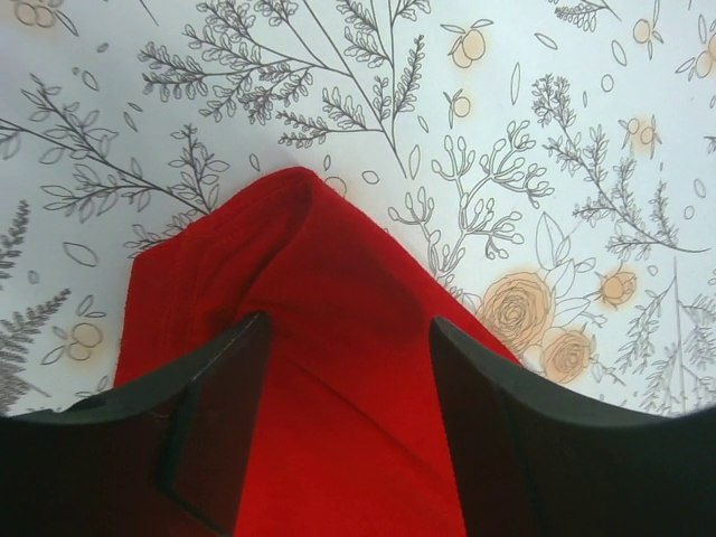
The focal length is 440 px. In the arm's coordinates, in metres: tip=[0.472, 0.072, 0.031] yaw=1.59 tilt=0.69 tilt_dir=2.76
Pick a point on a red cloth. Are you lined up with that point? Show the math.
Red cloth: pixel (351, 455)
Where the gripper would land if lowered straight down: (342, 322)
Gap right in the image ~ 0.005 m
Gap up in the image ~ -0.057 m
Image right, in the arm's axes = (cos(yaw), sin(yaw)) = (cos(1.59), sin(1.59)) = (-0.019, 1.000)
Image up, in the arm's axes = (-sin(yaw), cos(yaw)) = (-1.000, -0.019)
Move = gap right * image right + gap up * image up = 0.005 * (-0.019, 1.000) + (-0.057) * (-1.000, -0.019) = (0.057, 0.006) m
Goal = tip + move = (0.472, 0.072) + (0.057, 0.006) = (0.529, 0.078) m
Length of the move = sqrt(0.057**2 + 0.006**2) = 0.057 m
Lined up (within 0.02 m)? 0.057 >= 0.02, so no
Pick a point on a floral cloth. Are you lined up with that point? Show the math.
Floral cloth: pixel (528, 142)
Where the gripper would land if lowered straight down: (342, 322)
Gap right in the image ~ 0.077 m
Gap up in the image ~ 0.062 m
Image right, in the arm's axes = (cos(yaw), sin(yaw)) = (cos(1.59), sin(1.59)) = (-0.019, 1.000)
Image up, in the arm's axes = (-sin(yaw), cos(yaw)) = (-1.000, -0.019)
Move = gap right * image right + gap up * image up = 0.077 * (-0.019, 1.000) + 0.062 * (-1.000, -0.019) = (-0.063, 0.076) m
Goal = tip + move = (0.472, 0.072) + (-0.063, 0.076) = (0.409, 0.148) m
Length of the move = sqrt((-0.063)**2 + 0.076**2) = 0.099 m
Lined up (within 0.02 m)? 0.099 >= 0.02, so no
